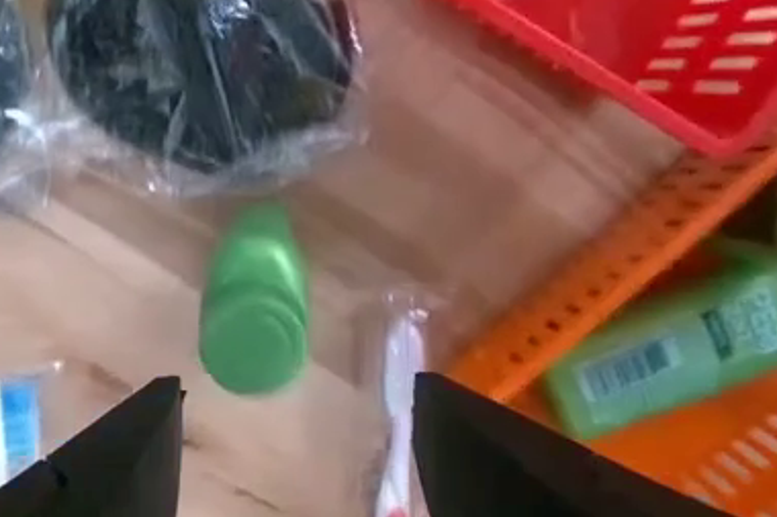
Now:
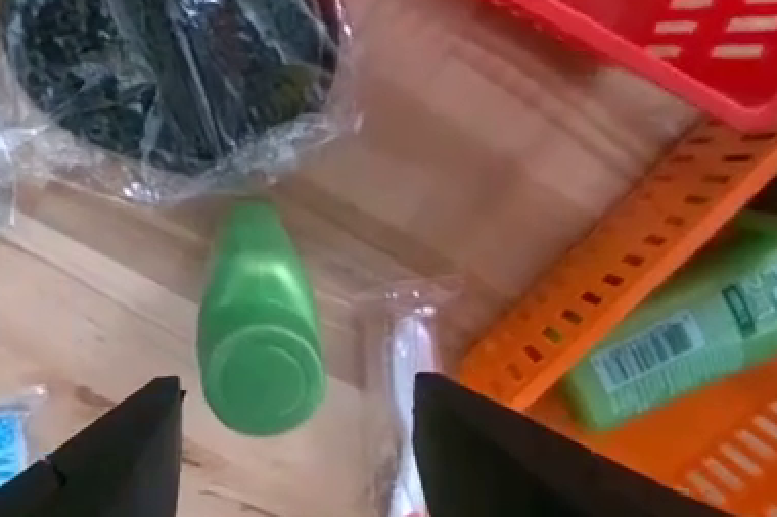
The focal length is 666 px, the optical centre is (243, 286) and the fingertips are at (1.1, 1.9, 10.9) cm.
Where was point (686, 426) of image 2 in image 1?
[667, 444]
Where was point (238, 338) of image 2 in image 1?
[235, 307]
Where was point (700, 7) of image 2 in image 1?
[688, 47]
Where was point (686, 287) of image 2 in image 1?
[669, 309]
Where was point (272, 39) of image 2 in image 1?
[291, 54]
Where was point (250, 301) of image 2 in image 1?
[249, 278]
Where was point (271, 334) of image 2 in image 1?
[265, 306]
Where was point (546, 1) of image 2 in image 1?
[538, 32]
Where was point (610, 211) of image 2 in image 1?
[600, 232]
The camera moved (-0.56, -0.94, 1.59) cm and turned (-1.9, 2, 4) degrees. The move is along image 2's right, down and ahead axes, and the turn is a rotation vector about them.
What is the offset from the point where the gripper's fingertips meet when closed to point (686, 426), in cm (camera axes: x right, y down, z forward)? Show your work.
In image 1: (667, 444)
Lens distortion: small
With the camera's turn undone = (667, 444) rotated by (1.9, -2, -4) degrees = (641, 390)
Shift in x = 641 - 686 = -45 px
Pixels from centre = 641 - 243 = 398 px
Depth = (focal length · move right - pixels from centre · move ahead) / shift = (666 · (-0.56) - 398 · 1.59) / (-45) = (-372.96 - 632.82) / (-45) = -1005.78 / (-45) = 22.4 cm
Right of the camera ≈ 15.1 cm
Down from the camera ≈ 4.8 cm
From the fingertips = (right, down, depth) - fingertips = (15.1, 4.8, 22.4) - (1.1, 1.9, 10.9) = (14.0, 2.9, 11.5) cm
Between the fingers? no
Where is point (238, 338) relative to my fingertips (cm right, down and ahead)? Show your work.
In image 1: (235, 307)
Lens distortion: small
With the camera's turn undone = (235, 307) rotated by (1.9, -2, -4) degrees = (212, 286)
Shift in y = 286 - 338 = -52 px
Pixels from centre = 286 - 286 = 0 px
Depth = (focal length · move down - pixels from centre · move ahead) / shift = (666 · (-0.94) - 0 · 1.59) / (-52) = (-626.04 - 0) / (-52) = -626.04 / (-52) = 12.0 cm
Right of the camera = (x - centre x) · depth / focal length = (238 - 243) · 12.0 / 666 = -0.1 cm
Down from the camera = (y - centre y) · depth / focal length = (338 - 286) · 12.0 / 666 = 0.9 cm
From the fingertips = (right, down, depth) - fingertips = (-0.1, 0.9, 12.0) - (1.1, 1.9, 10.9) = (-1.2, -1.0, 1.1) cm
Between the fingers? maybe
